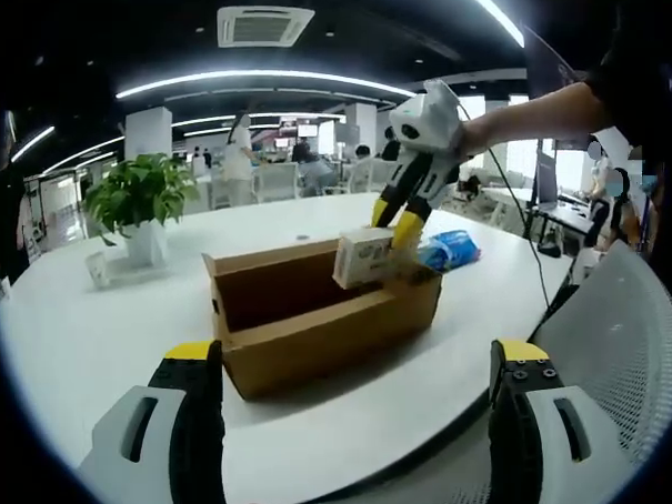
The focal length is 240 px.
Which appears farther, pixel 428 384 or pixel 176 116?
pixel 176 116

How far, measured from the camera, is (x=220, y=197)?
3.021 m

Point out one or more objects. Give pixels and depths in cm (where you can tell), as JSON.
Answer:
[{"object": "open brown shoe box", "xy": [322, 308], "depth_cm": 38.8}, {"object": "white bench", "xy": [88, 341]}, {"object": "potted plant", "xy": [138, 208]}, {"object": "small white packet", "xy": [363, 256], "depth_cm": 26.0}]

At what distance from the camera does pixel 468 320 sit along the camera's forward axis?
33.6 cm

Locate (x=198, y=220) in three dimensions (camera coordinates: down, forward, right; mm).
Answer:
(-135, 918, -619)

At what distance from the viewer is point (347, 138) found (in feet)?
12.411

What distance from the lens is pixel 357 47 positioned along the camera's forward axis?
2.955 m

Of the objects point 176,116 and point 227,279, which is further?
point 176,116

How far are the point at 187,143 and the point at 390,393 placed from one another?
7.491 meters

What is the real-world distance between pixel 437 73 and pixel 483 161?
2229mm

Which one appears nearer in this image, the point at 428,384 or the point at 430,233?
the point at 428,384

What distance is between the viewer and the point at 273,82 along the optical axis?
13.858ft

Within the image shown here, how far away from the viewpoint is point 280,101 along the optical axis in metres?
5.473

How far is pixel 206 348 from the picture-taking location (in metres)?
0.093

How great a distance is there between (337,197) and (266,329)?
3.400 ft

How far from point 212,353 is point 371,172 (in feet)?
9.939

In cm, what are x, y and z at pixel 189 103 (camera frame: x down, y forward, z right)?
(-358.6, 411.4, -373.8)

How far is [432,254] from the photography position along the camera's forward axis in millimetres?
461
